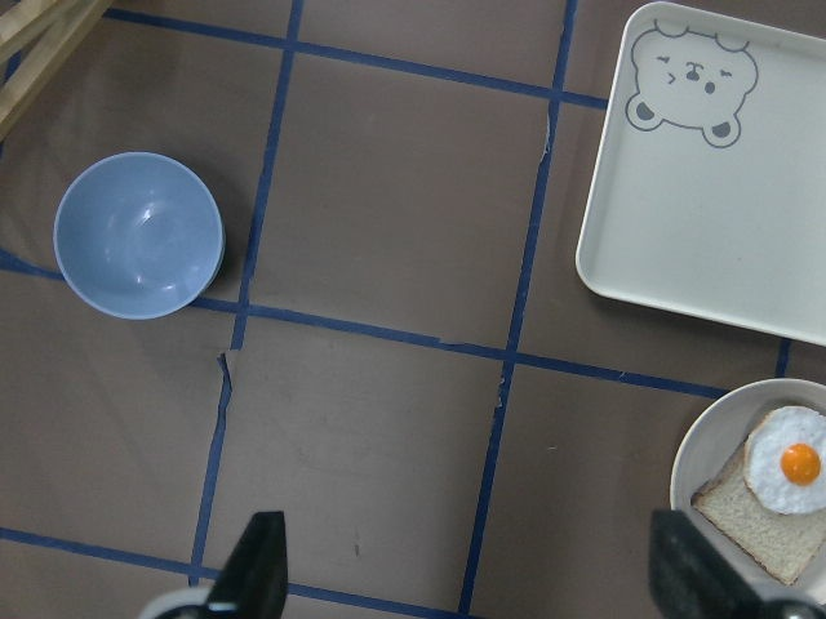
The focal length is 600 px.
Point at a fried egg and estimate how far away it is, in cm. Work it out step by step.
Location: (787, 445)
Endpoints: (784, 406), (784, 513)
Apparent span = 513 - 406 = 107 px
Actual span ~ 9.0 cm
Distance from the camera = focal length * actual span / apparent span = 600 * 9.0 / 107 = 50.5 cm
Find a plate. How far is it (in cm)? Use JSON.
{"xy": [704, 225], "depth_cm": 53.2}
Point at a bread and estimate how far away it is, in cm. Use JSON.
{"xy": [781, 542], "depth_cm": 51.2}
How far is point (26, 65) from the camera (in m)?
0.51
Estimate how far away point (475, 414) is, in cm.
53.1
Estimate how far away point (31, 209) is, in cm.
53.1
